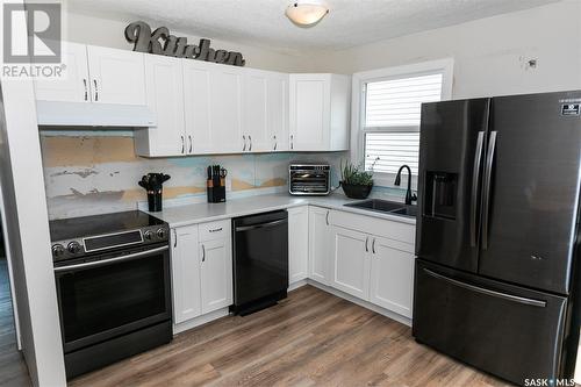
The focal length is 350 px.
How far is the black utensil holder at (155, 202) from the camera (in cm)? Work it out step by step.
Endpoints: (154, 190), (154, 212)
Physical span: about 18.8 cm
Apparent span = 212 - 190 = 22 px
Distance = focal length * physical span / apparent span = 350 * 18.8 / 22 = 299.1 cm
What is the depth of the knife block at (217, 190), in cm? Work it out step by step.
Endpoints: (215, 178), (215, 203)
Physical span: about 24.2 cm
Apparent span = 203 - 178 = 25 px
Distance = focal length * physical span / apparent span = 350 * 24.2 / 25 = 338.8 cm
